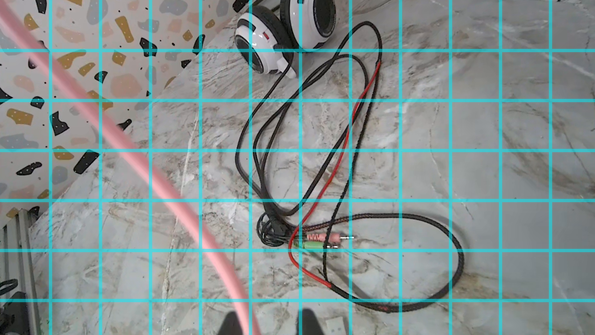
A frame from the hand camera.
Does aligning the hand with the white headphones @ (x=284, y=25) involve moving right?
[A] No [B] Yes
[B]
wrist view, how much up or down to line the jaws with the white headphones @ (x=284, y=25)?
2.0 cm up.
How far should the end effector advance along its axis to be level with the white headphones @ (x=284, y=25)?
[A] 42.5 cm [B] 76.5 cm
[A]
